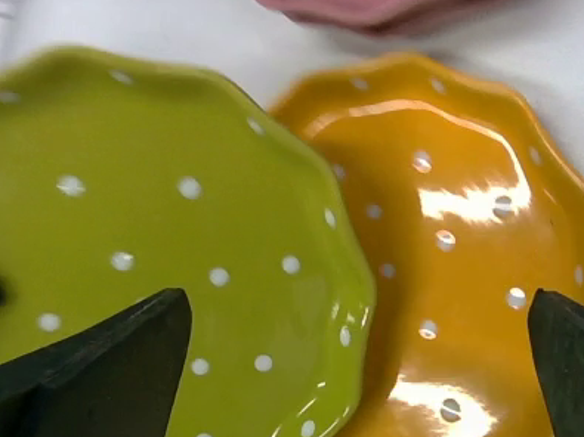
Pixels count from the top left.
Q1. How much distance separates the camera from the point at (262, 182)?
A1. Approximately 22.4cm

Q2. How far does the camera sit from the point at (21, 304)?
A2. Approximately 22.7cm

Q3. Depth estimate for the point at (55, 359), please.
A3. Approximately 10.1cm

